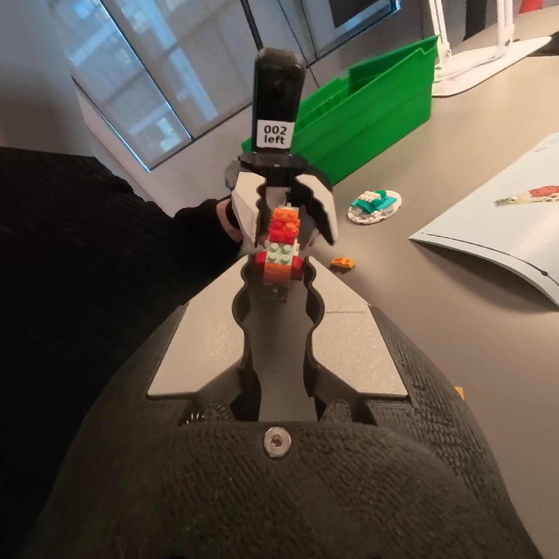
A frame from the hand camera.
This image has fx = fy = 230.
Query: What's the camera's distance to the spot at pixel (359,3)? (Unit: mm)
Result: The camera is 1063 mm from the spot at pixel (359,3).
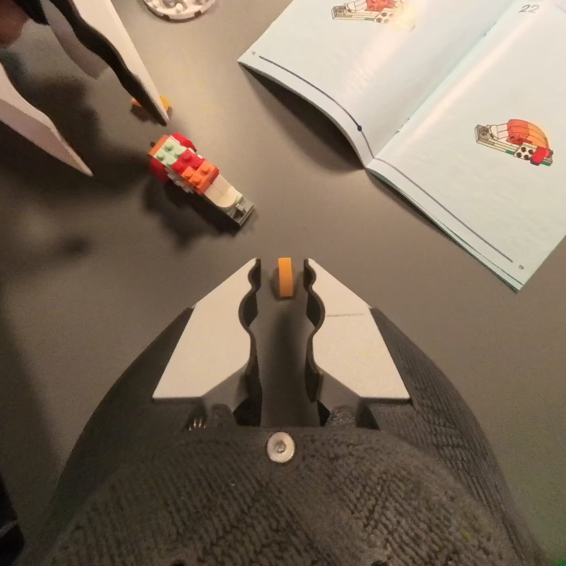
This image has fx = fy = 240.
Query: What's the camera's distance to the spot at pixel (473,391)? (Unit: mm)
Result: The camera is 148 mm from the spot at pixel (473,391).
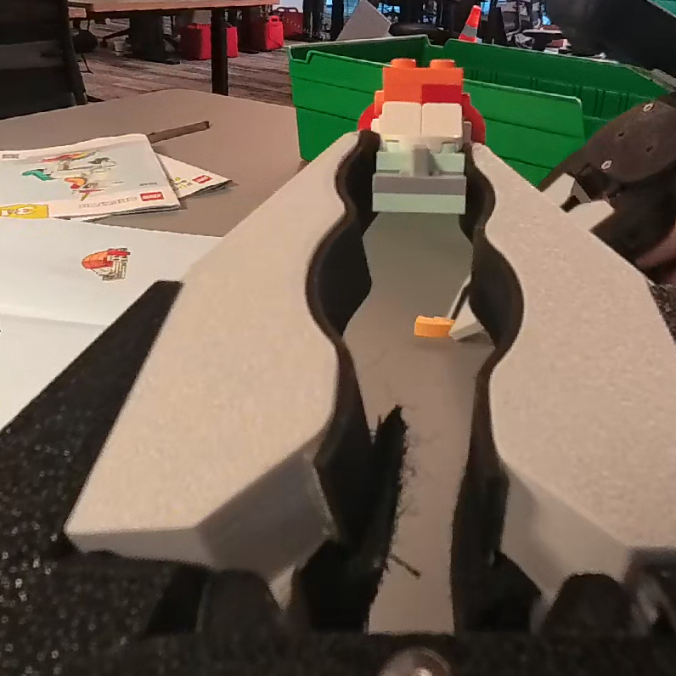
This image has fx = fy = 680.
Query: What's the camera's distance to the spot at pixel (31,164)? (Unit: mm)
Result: The camera is 566 mm from the spot at pixel (31,164).
